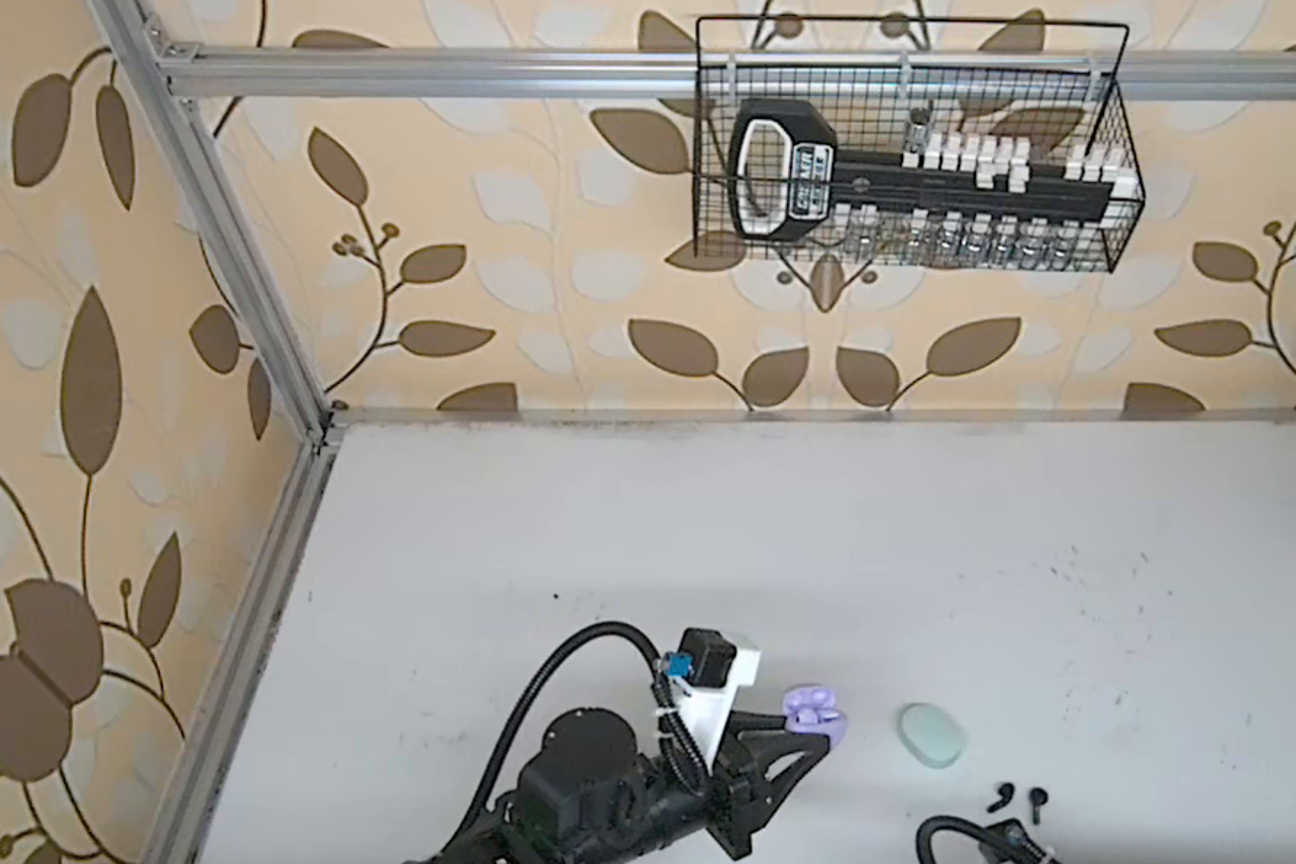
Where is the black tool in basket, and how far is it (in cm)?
(790, 172), 84.8 cm
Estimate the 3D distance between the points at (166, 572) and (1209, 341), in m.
1.087
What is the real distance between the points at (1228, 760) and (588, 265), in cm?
77.7
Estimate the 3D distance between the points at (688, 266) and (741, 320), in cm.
8.6
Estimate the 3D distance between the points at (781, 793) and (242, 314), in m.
0.788
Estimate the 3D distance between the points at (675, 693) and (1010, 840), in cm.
26.7
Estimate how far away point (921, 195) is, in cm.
85.9
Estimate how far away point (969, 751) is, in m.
0.964
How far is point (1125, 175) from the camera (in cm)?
83.9
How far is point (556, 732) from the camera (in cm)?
63.2
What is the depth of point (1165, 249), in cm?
108.6
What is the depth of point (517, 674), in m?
0.739
